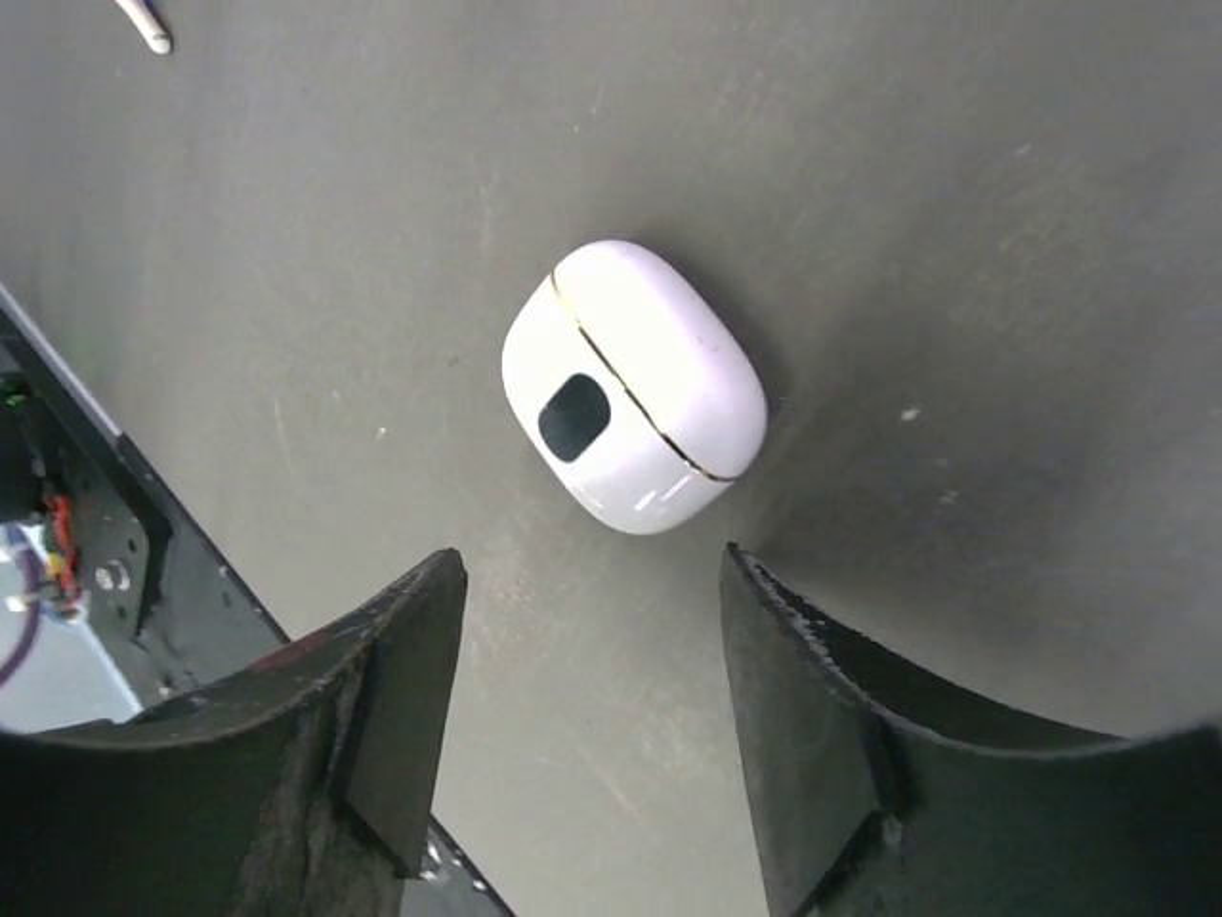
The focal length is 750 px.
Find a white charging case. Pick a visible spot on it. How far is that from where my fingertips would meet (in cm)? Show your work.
Where the fingertips would meet: pixel (592, 566), depth ≈ 14.9 cm
White charging case: pixel (634, 392), depth ≈ 13.2 cm
Forward = object depth − fingertip depth = 13.2 − 14.9 = -1.7 cm
Right of the fingertips ≈ 0.8 cm
Down from the fingertips ≈ -3.3 cm
Distance = √(forward² + right² + down²) = √((-1.7)² + 0.8² + (-3.3)²) = 3.8 cm
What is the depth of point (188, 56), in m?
0.226
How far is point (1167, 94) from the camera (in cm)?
10.1
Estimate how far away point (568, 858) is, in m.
0.205
